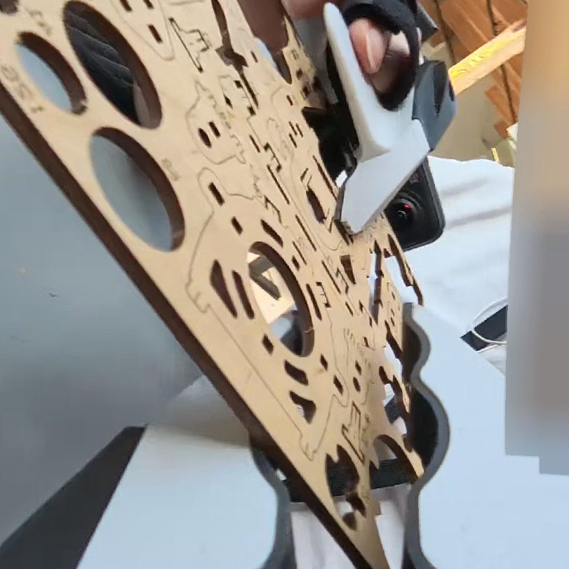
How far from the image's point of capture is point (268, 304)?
410 mm

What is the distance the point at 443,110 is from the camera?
0.227 meters

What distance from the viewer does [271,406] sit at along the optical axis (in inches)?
3.57

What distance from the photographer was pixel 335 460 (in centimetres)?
10.1

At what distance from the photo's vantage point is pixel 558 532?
0.067 meters

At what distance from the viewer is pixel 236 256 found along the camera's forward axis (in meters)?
0.102

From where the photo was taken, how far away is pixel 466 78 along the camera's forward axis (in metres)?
4.894

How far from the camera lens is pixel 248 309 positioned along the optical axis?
97 mm
